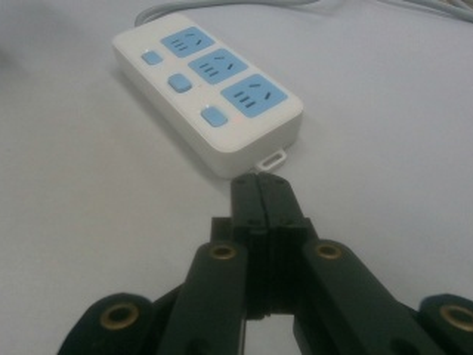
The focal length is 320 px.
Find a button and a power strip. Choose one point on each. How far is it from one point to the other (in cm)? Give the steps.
Button: pixel (179, 83), depth ≈ 22.5 cm
Power strip: pixel (228, 107), depth ≈ 21.2 cm
Offset in the image plane ≈ 3.9 cm
Depth offset = 22.5 - 21.2 = 1.3 cm
Total distance = sqrt(offset in the image plane^2 + depth offset^2) = sqrt(3.9^2 + 1.3^2) = 4.1 cm
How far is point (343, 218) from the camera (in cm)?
19.6
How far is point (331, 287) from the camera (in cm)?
6.0
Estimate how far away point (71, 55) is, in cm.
30.2
